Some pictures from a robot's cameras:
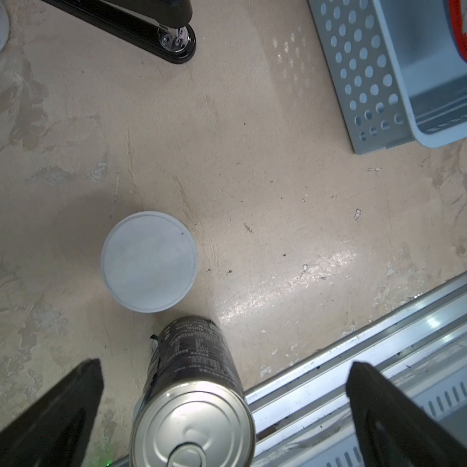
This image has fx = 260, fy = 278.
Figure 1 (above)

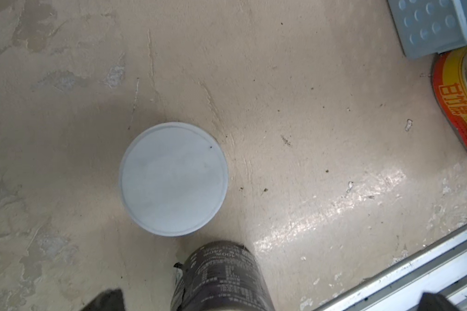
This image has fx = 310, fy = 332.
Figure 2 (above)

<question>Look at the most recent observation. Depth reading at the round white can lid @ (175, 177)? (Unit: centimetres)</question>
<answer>Its depth is about 18.8 cm.</answer>
